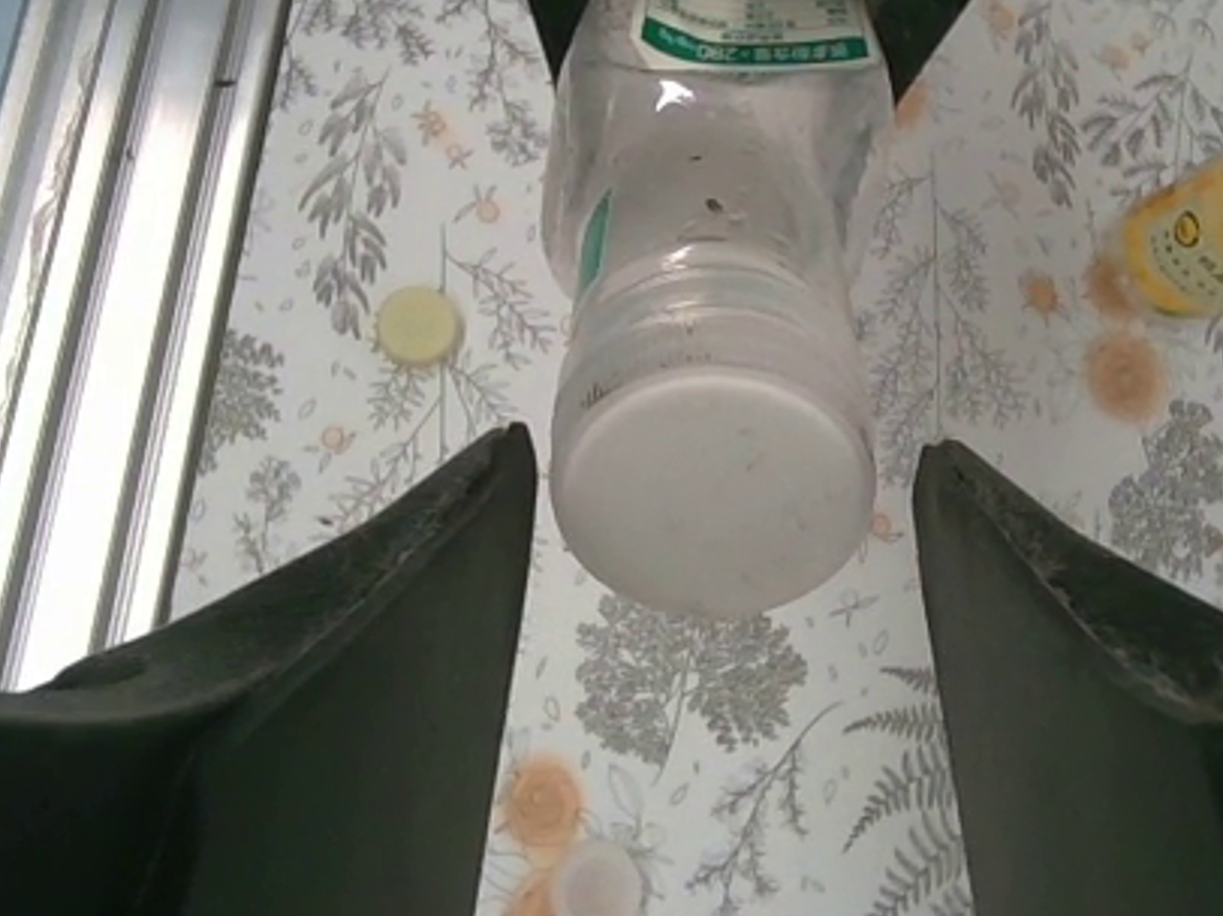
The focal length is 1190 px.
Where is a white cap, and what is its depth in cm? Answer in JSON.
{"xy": [597, 881], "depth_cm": 42.3}
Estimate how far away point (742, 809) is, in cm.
44.4
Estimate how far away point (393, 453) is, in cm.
44.3
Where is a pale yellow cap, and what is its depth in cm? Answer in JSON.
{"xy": [417, 323], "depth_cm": 44.9}
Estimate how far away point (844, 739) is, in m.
0.461
